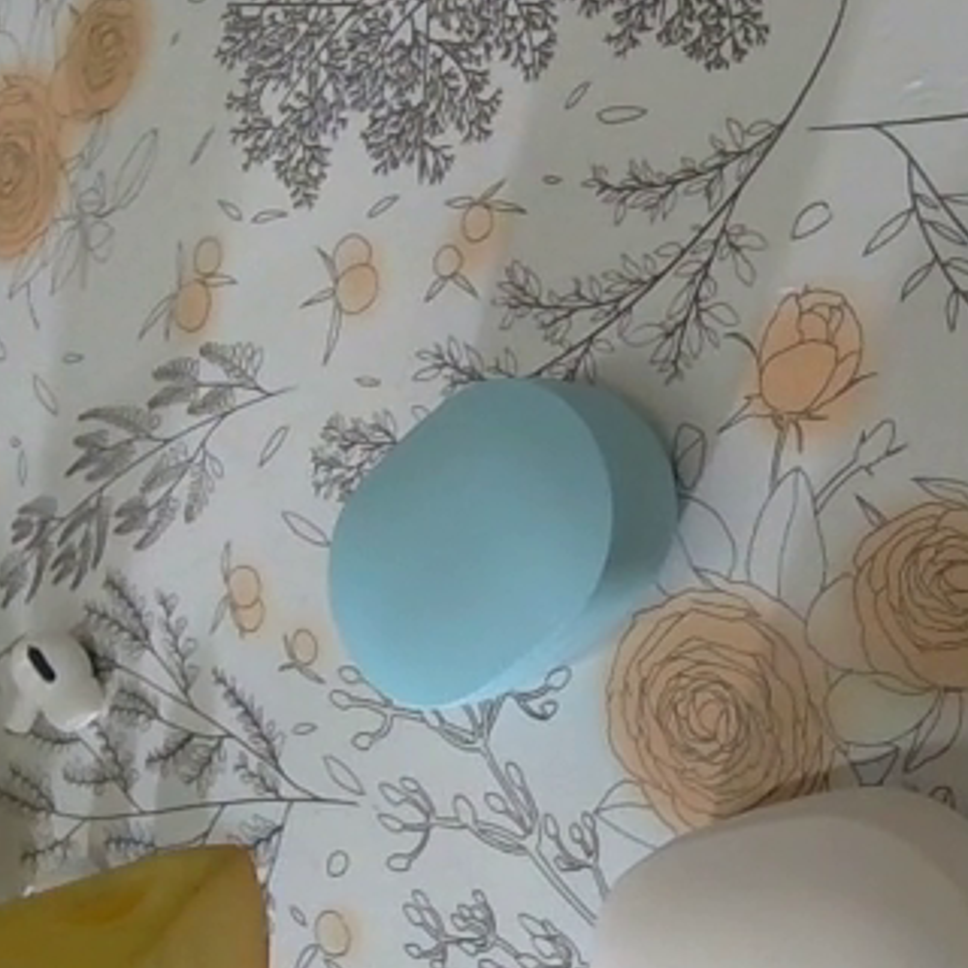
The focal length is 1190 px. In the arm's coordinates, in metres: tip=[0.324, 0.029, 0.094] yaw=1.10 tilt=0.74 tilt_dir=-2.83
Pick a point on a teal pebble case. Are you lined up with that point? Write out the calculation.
Teal pebble case: at (503, 536)
Going straight down, the gripper lands at: (964, 732)
Gap right in the image: about -0.058 m
Gap up in the image: about 0.028 m
Image right, in the arm's axes = (cos(yaw), sin(yaw)) = (cos(1.10), sin(1.10)) = (0.454, 0.891)
Image up, in the arm's axes = (-sin(yaw), cos(yaw)) = (-0.891, 0.454)
Move = gap right * image right + gap up * image up = -0.058 * (0.454, 0.891) + 0.028 * (-0.891, 0.454) = (-0.051, -0.039) m
Goal = tip + move = (0.324, 0.029) + (-0.051, -0.039) = (0.273, -0.010) m
Length of the move = sqrt((-0.051)^2 + (-0.039)^2) = 0.064 m
Lined up (within 0.02 m)? 0.064 >= 0.02, so no
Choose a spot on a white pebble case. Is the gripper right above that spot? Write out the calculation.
White pebble case: at (806, 966)
Going straight down, the gripper lands at: (964, 732)
Gap right in the image: about -0.014 m
Gap up in the image: about -0.026 m
Image right, in the arm's axes = (cos(yaw), sin(yaw)) = (cos(1.10), sin(1.10)) = (0.454, 0.891)
Image up, in the arm's axes = (-sin(yaw), cos(yaw)) = (-0.891, 0.454)
Move = gap right * image right + gap up * image up = -0.014 * (0.454, 0.891) + (-0.026) * (-0.891, 0.454) = (0.017, -0.024) m
Goal = tip + move = (0.324, 0.029) + (0.017, -0.024) = (0.341, 0.005) m
Length of the move = sqrt(0.017^2 + (-0.024)^2) = 0.029 m
Lined up (within 0.02 m)? 0.029 >= 0.02, so no
